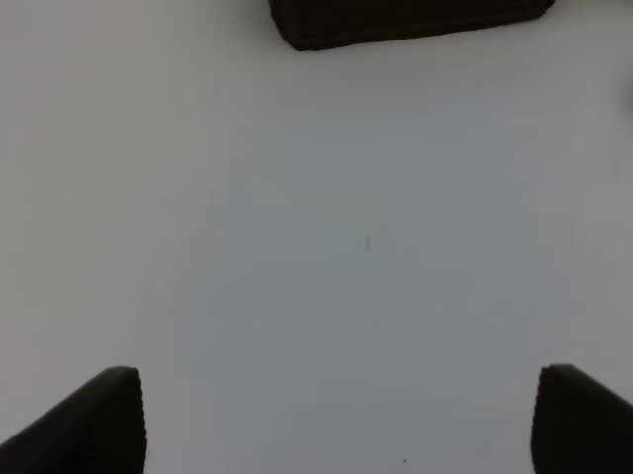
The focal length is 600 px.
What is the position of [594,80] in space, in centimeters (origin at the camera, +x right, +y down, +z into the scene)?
(23.1, -13.6, 51.3)

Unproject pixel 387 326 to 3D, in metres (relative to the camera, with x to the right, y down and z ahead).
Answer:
(0.045, 0.059, 0.411)

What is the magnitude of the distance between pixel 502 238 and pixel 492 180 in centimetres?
5.1

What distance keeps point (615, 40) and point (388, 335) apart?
1.132 feet

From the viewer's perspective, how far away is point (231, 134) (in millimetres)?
490

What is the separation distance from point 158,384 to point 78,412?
30.9cm

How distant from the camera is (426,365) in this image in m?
0.398

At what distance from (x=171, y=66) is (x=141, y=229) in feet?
0.529

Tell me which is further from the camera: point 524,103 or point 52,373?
point 524,103

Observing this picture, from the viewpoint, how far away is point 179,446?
37.5cm

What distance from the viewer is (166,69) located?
52.3cm

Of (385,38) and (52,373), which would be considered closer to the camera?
(52,373)

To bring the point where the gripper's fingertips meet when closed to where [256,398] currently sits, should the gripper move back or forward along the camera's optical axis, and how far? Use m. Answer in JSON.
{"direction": "forward", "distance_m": 0.265}

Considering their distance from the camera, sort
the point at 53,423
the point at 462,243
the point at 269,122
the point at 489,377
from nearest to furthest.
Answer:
the point at 53,423 < the point at 489,377 < the point at 462,243 < the point at 269,122

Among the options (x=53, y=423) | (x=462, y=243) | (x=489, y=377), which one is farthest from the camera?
(x=462, y=243)

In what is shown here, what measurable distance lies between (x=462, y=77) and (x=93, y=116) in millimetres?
311

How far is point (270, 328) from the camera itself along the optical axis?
1.351 feet

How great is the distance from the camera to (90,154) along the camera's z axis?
481mm

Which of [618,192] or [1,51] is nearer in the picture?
[618,192]

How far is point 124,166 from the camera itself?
1.562ft

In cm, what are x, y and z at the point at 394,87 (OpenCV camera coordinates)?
(6.1, -13.1, 51.2)

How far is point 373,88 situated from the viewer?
512mm

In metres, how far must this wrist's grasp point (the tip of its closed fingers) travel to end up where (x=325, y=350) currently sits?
0.283

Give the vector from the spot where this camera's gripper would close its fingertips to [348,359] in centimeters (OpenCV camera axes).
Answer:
(1.5, 4.9, 27.7)

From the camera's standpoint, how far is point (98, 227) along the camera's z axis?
0.450 m

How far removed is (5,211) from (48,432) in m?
0.416

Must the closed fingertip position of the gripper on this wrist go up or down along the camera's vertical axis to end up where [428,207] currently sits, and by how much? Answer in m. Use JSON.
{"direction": "up", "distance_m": 0.055}
